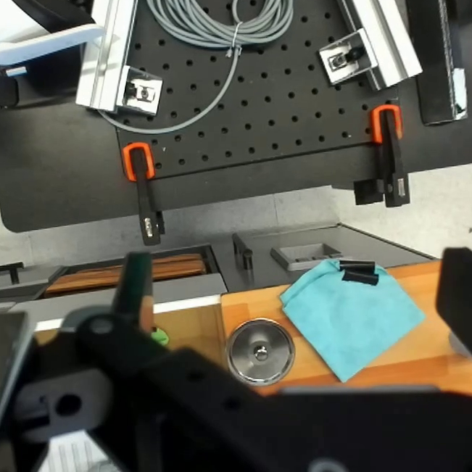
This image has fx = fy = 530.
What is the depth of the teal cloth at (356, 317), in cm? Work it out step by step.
Physical size: about 15.2 cm
Endpoints: (315, 267), (384, 351)
Size in pixels = sqrt((384 - 315)^2 + (351 - 267)^2) = 109 px
Distance = focal length * physical size / size in pixels = 530 * 15.2 / 109 = 73.9 cm
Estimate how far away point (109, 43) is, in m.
0.533
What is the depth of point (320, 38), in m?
0.580
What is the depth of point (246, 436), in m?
0.075
